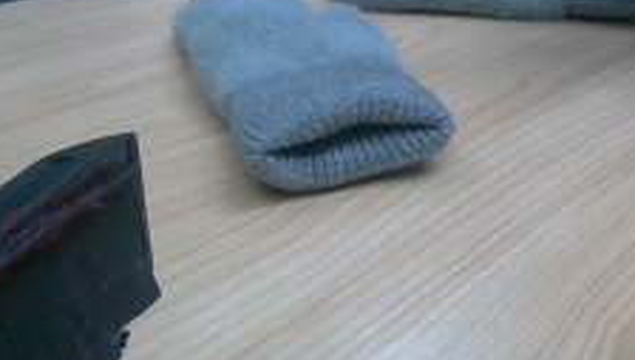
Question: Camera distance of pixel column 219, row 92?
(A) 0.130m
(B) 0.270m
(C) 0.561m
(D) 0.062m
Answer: B

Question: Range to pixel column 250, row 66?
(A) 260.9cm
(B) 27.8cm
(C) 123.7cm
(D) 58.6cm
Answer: B

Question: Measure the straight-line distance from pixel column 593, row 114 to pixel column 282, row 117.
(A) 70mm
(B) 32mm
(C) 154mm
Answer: C

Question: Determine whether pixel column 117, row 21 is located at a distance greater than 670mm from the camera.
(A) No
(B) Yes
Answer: A

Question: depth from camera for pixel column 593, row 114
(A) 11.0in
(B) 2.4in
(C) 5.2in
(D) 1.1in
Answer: A

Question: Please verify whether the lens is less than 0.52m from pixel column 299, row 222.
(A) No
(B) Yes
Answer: B

